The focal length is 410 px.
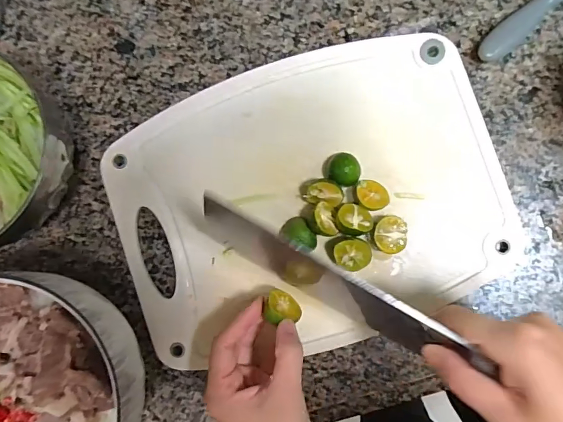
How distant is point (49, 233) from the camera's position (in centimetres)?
40.5

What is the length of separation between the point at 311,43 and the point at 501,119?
187mm

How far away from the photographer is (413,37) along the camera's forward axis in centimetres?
36.5

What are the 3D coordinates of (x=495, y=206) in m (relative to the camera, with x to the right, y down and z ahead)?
(0.186, -0.004, 0.347)

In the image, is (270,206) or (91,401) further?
(270,206)

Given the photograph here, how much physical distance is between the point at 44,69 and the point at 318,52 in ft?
0.88

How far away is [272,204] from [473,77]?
0.710ft

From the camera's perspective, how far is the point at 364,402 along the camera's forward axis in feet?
1.19

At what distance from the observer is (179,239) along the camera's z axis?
0.38 m

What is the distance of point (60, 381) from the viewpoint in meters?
0.29

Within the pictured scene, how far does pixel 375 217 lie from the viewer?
0.35 m

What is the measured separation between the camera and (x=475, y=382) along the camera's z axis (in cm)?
24.2

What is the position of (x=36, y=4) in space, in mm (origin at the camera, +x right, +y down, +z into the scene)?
(-238, -202, 409)

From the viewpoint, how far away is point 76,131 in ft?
1.33

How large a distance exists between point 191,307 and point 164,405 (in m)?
0.10

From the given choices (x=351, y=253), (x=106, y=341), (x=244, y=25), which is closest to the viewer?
(x=106, y=341)

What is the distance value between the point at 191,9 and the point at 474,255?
346mm

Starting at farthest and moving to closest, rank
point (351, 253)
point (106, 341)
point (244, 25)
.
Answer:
1. point (244, 25)
2. point (351, 253)
3. point (106, 341)

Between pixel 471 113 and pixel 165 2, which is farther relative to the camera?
pixel 165 2

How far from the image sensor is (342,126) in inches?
14.37

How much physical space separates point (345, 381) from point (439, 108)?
0.26 meters

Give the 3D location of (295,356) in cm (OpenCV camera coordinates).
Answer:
(1.1, 11.0, 30.8)

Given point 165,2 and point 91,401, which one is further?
point 165,2
